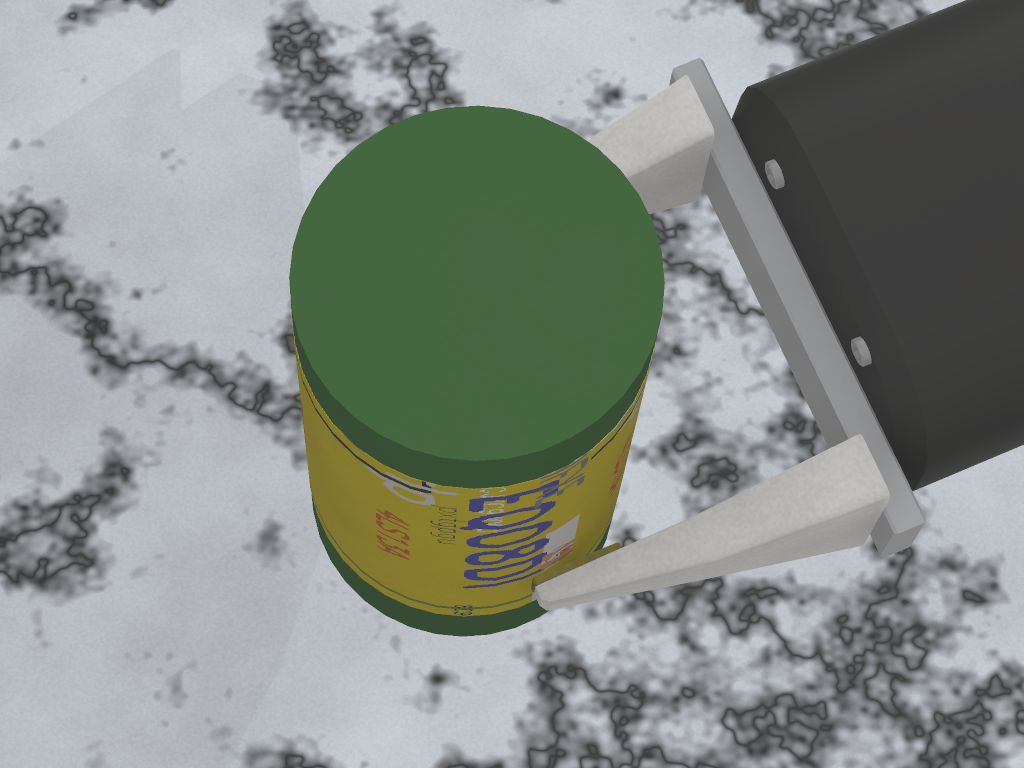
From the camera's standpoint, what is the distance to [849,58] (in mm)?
537

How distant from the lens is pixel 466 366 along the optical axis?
0.45 meters

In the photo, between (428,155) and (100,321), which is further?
(100,321)

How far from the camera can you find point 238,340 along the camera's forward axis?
77.4 centimetres

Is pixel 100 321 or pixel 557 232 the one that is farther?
pixel 100 321

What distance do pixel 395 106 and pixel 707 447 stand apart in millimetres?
129

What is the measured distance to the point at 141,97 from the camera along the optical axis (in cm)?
81.5

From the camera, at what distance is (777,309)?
54.2 cm

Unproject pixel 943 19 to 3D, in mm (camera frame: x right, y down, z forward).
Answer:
(74, -62, 541)

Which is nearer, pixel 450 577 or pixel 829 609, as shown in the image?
pixel 450 577

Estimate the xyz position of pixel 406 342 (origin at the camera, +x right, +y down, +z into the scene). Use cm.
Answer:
(-1.5, -0.6, 45.4)

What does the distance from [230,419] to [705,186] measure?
9.17 inches

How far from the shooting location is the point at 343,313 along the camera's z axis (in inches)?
17.92

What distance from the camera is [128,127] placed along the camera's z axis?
810 mm

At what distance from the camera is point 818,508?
1.706 ft

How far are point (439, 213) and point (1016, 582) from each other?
313mm

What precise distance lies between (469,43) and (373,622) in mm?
173
